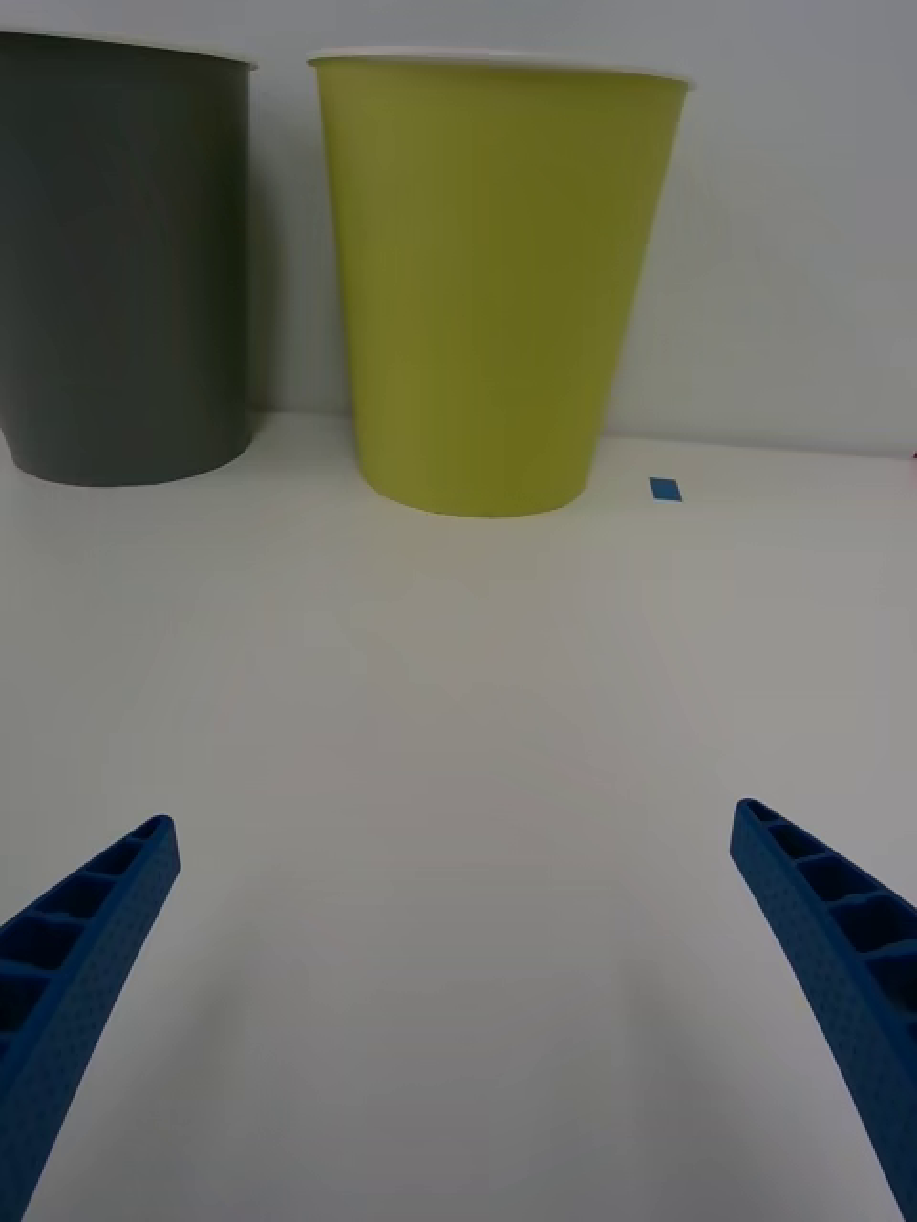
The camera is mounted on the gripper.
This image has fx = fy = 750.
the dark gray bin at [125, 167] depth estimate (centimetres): 37.8
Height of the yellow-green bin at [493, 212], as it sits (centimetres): 22.4
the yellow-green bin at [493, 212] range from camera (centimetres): 35.3
